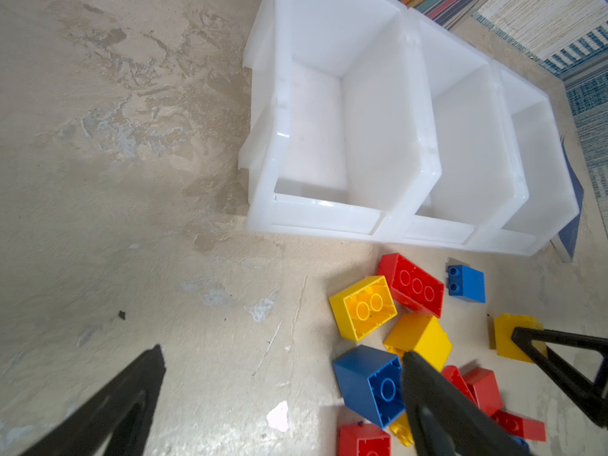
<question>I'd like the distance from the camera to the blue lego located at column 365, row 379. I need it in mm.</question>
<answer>178 mm</answer>
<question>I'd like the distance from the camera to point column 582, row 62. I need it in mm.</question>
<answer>636 mm</answer>
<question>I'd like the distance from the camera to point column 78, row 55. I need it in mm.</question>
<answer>159 mm</answer>
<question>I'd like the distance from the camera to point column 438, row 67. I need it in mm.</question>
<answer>267 mm</answer>
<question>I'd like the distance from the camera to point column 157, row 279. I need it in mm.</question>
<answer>159 mm</answer>
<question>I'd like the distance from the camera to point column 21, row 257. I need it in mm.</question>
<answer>128 mm</answer>
